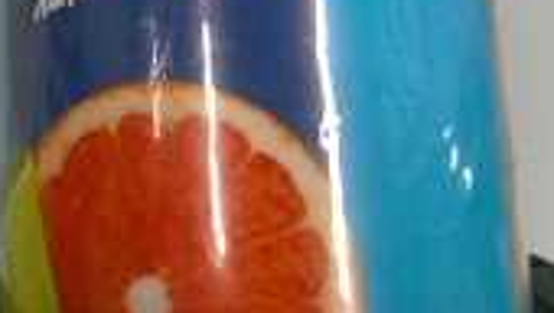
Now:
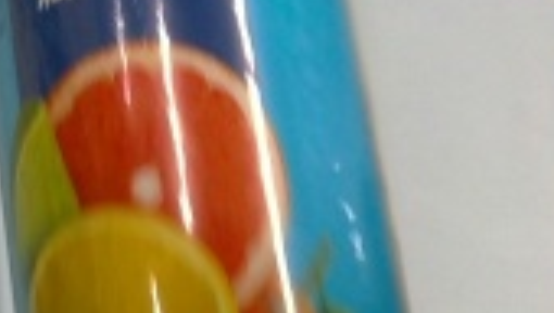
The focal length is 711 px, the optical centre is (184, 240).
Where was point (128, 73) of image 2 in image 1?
moved
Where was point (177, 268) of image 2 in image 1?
moved
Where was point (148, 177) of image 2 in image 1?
moved
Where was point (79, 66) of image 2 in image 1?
moved
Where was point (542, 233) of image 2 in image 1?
out of view
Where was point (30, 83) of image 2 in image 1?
moved
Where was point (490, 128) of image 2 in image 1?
out of view
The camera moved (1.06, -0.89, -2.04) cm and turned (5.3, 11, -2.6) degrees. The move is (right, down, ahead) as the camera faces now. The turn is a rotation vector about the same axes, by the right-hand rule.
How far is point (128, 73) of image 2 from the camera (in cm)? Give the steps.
In image 1: it moved, so can't triangulate
Depth by eye ~ 9.7 cm
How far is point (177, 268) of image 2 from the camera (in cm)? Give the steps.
In image 1: it moved, so can't triangulate
Depth by eye ~ 9.2 cm
